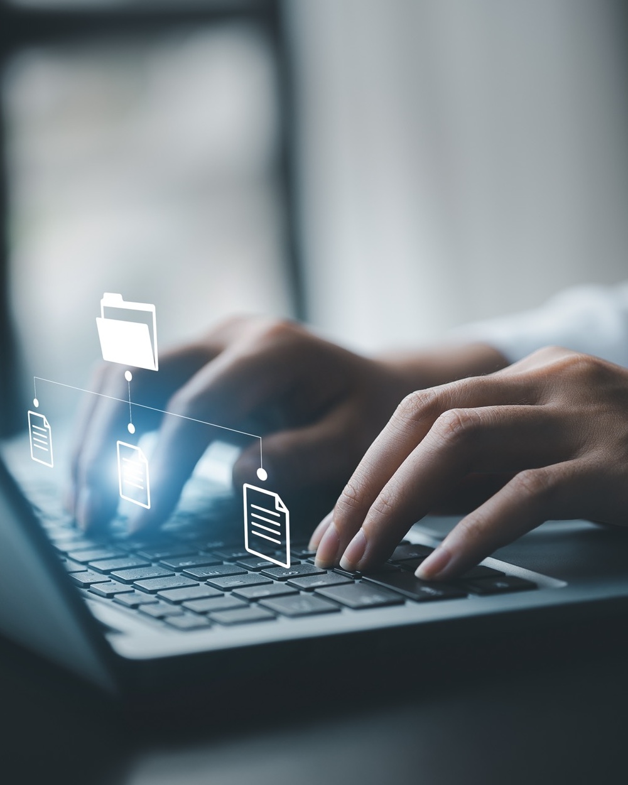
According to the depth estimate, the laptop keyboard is 19.0 inches from the camera.
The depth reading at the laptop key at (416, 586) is 18.1 inches.
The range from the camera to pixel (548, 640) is 17.2 inches.
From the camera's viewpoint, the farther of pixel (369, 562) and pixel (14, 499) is pixel (369, 562).
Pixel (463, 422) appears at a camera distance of 19.2 inches.
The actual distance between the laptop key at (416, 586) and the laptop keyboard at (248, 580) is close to 2.6 inches.
